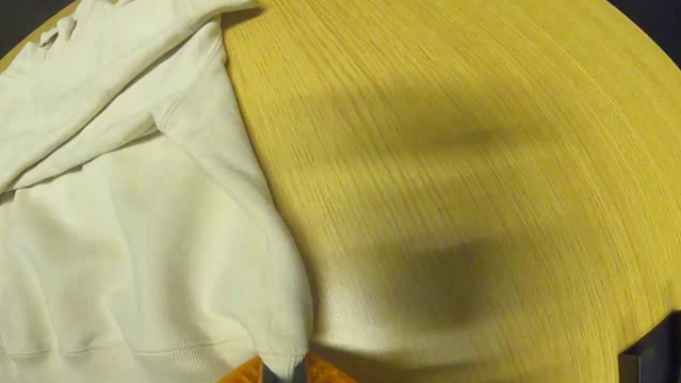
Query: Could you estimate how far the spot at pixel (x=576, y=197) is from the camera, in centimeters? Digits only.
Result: 15.3
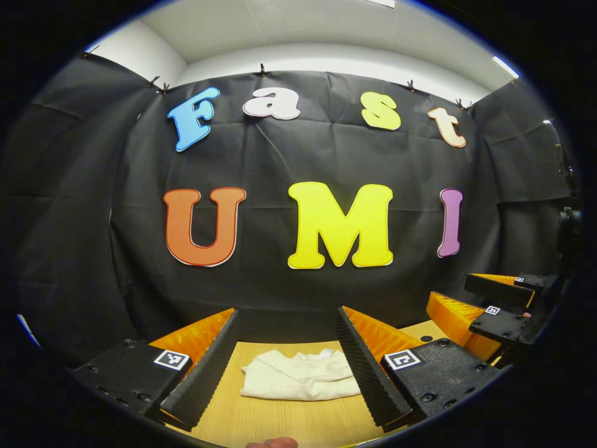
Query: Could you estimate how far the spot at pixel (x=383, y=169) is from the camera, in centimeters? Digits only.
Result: 63.0
